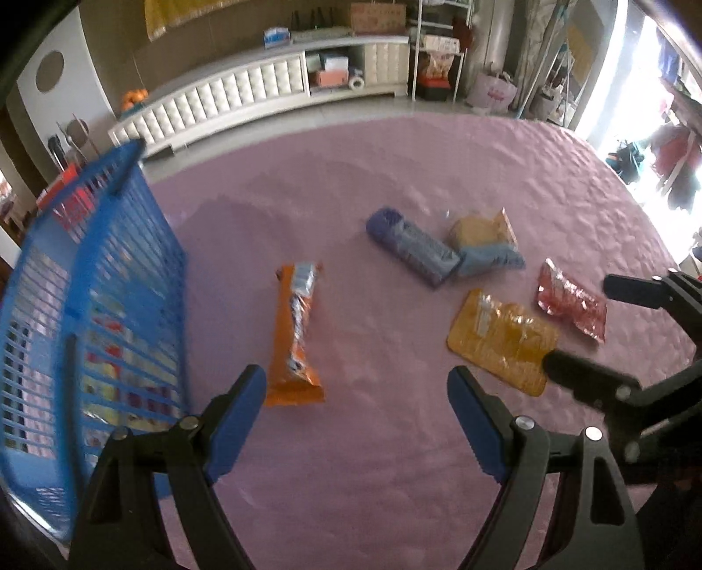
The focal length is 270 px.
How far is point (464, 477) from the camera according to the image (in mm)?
137

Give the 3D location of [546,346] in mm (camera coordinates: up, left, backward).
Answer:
(-42, -155, -175)

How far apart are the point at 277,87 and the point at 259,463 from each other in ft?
5.030

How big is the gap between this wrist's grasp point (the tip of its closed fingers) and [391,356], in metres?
0.056

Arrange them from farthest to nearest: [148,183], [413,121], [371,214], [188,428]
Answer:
1. [148,183]
2. [413,121]
3. [371,214]
4. [188,428]

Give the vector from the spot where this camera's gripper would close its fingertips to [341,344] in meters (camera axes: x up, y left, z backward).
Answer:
(0.000, 0.010, -0.054)

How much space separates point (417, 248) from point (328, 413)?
13.6cm

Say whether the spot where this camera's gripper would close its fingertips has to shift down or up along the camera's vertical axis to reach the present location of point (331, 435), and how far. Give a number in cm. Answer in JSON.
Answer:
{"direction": "down", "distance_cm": 5.5}

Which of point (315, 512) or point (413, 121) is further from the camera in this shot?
point (413, 121)

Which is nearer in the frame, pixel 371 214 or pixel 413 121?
pixel 371 214

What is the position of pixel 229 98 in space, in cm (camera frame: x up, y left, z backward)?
(101.5, 65.2, -99.6)

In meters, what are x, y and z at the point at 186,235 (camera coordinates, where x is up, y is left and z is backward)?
(0.063, 0.178, -0.238)

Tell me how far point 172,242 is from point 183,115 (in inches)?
54.71

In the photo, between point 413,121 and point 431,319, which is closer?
point 431,319

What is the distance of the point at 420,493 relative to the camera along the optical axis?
0.134 m

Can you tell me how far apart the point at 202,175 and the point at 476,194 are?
338 mm

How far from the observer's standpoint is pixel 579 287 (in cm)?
20.0

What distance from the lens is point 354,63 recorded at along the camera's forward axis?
1072mm

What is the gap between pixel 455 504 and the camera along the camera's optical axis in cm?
12.8

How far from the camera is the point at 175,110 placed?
35.78 inches

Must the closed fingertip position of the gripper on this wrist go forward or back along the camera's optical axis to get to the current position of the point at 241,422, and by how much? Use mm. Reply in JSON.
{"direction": "back", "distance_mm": 50}

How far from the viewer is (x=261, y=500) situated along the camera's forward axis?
5.18 inches

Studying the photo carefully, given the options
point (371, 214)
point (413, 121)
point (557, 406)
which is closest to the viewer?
point (557, 406)

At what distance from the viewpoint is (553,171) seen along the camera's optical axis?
28.7 cm

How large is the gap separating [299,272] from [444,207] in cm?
15.4

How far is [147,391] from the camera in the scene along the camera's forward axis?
111mm

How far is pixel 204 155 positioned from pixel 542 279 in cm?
146.5
